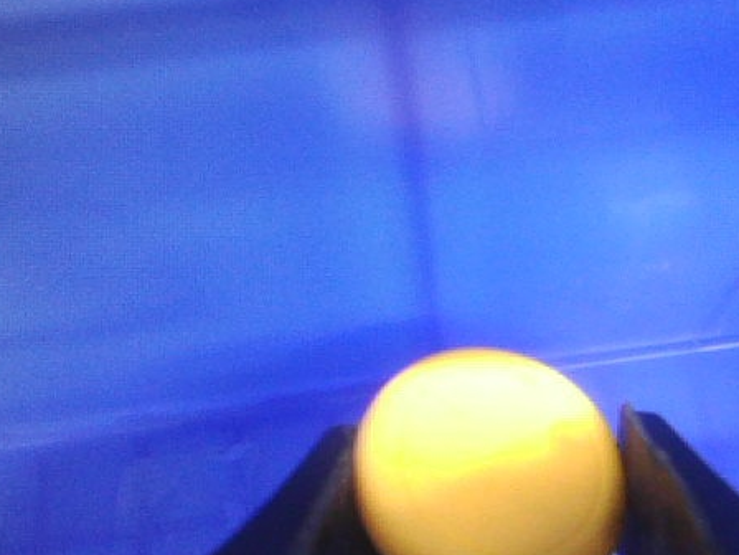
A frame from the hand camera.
- camera depth of the yellow button at (489, 468) (inches): 4
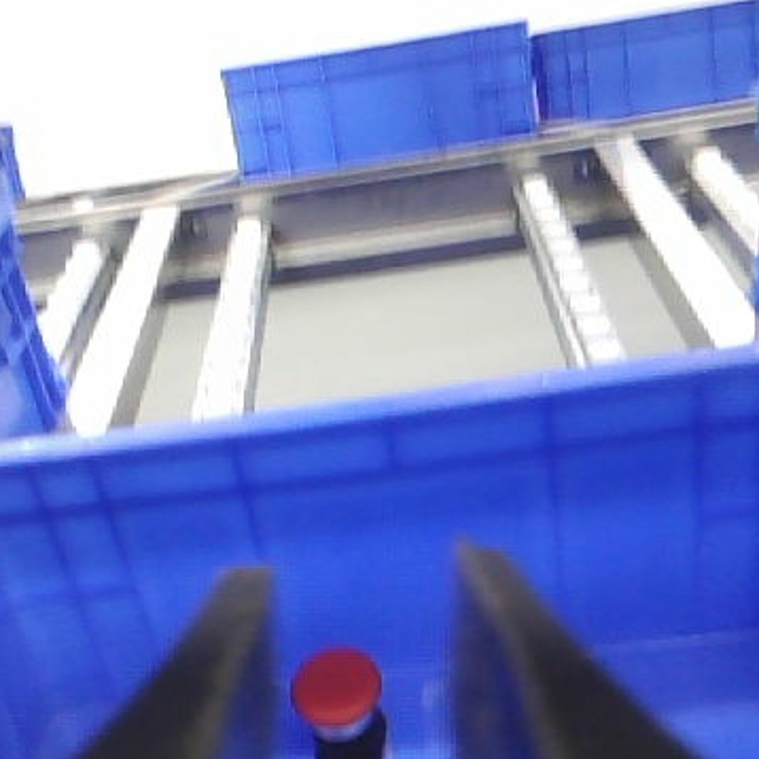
- camera depth of the red button at (336, 690) (inches): 17
